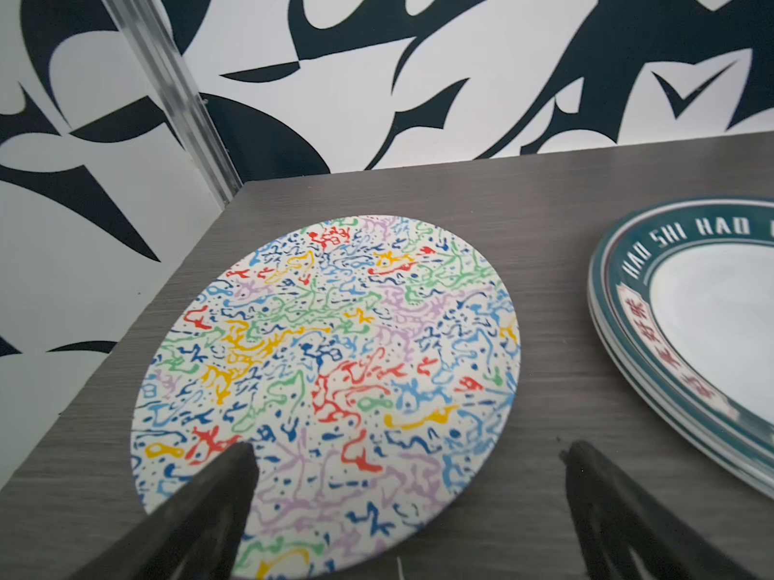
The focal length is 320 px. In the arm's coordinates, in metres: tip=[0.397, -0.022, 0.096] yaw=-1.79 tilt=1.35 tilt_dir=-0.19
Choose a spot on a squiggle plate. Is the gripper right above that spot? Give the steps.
Squiggle plate: pixel (341, 355)
Spot straight below the gripper: (426, 547)
Gap right in the picture ≈ -0.051 m
Gap up in the picture ≈ 0.098 m
Picture right, in the arm's axes = (cos(yaw), sin(yaw)) = (cos(-1.79), sin(-1.79)) = (-0.217, -0.976)
Picture up, in the arm's axes = (-sin(yaw), cos(yaw)) = (0.976, -0.217)
Move = gap right × picture right + gap up × picture up = -0.051 × (-0.217, -0.976) + 0.098 × (0.976, -0.217) = (0.107, 0.029) m
Target = tip + move = (0.397, -0.022) + (0.107, 0.029) = (0.504, 0.007) m
Distance to move = √(0.107² + 0.029²) = 0.111 m
Lined up (within 0.02 m)? 0.111 ≥ 0.02, so no
